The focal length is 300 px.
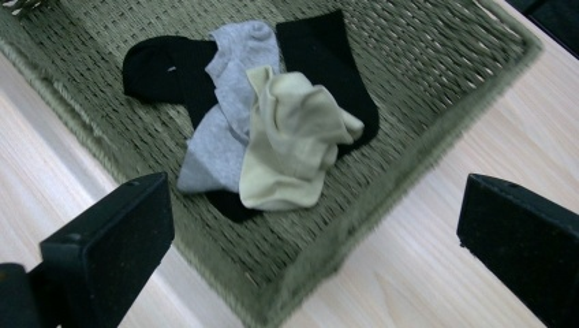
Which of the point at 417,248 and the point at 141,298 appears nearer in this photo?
the point at 141,298

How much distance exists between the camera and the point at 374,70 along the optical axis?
316mm

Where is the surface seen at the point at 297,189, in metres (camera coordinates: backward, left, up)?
(-0.271, -0.007, -0.023)

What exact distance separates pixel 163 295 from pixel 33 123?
8.29 inches

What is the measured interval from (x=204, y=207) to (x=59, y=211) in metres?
0.133

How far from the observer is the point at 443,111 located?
11.71 inches

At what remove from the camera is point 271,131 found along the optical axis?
0.822ft

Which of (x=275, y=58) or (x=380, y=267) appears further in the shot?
(x=275, y=58)

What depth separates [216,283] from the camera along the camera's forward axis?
0.503ft

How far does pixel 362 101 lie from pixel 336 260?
188 millimetres

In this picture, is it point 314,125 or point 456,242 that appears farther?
point 456,242

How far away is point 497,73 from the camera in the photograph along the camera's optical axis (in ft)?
0.719

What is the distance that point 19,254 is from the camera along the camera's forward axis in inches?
10.28

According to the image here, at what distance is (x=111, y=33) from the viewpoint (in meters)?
0.312

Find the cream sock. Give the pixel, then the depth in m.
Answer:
[291,141], 0.256 m

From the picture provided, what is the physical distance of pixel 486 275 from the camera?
27.6 cm

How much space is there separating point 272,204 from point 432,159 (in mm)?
137

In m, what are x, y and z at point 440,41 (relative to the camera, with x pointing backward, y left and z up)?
(-0.248, -0.128, 0.103)
